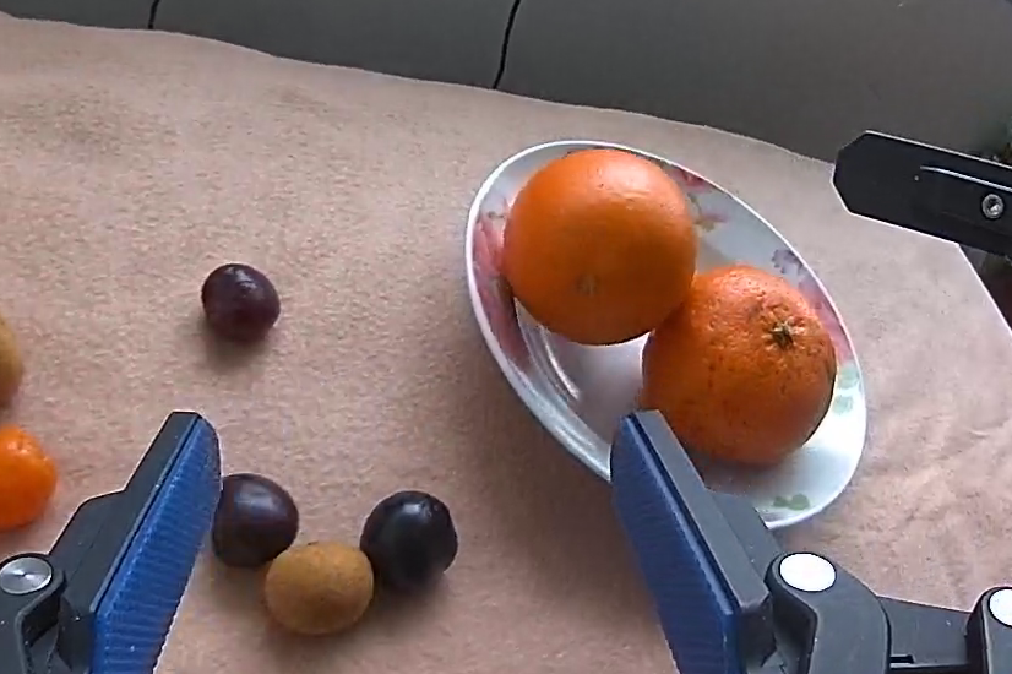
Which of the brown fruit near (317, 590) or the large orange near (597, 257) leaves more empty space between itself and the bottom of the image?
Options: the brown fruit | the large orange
the large orange
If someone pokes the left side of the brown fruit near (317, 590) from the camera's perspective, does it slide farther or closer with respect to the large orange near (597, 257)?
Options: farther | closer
closer
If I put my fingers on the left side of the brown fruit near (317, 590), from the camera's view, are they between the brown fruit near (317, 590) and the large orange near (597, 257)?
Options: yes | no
no
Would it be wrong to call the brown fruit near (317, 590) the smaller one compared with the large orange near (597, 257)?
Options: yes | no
no
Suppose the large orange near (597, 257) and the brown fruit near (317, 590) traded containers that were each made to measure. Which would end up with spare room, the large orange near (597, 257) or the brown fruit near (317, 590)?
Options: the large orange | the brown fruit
the brown fruit
